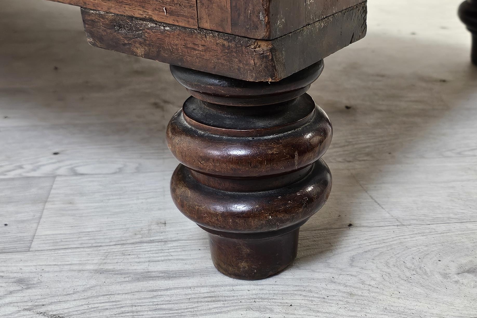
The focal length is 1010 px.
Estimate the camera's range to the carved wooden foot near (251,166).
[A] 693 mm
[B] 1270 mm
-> [A]
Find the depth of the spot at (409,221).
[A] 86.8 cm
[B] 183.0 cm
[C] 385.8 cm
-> [A]
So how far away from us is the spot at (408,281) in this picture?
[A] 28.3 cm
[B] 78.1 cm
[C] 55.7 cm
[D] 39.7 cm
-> [B]
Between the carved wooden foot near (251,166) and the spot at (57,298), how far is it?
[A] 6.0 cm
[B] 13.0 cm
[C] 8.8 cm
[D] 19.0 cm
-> [D]
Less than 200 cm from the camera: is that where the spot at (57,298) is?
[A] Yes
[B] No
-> [A]
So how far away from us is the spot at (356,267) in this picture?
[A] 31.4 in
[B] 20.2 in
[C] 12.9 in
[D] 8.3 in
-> [A]
